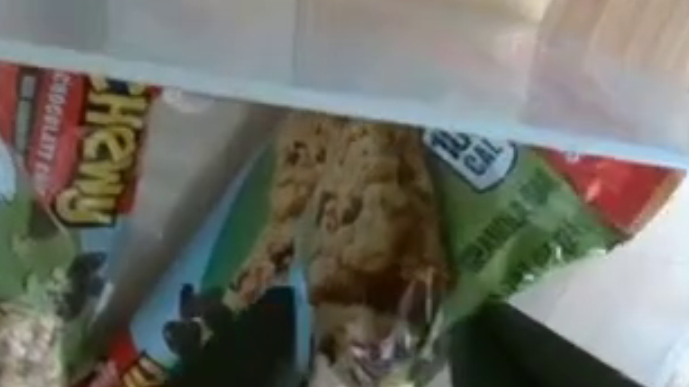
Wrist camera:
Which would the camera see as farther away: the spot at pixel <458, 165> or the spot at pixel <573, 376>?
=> The spot at pixel <458, 165> is more distant.
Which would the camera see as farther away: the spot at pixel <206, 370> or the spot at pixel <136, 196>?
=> The spot at pixel <136, 196> is more distant.
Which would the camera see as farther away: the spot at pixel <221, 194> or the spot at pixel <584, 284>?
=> The spot at pixel <584, 284> is more distant.
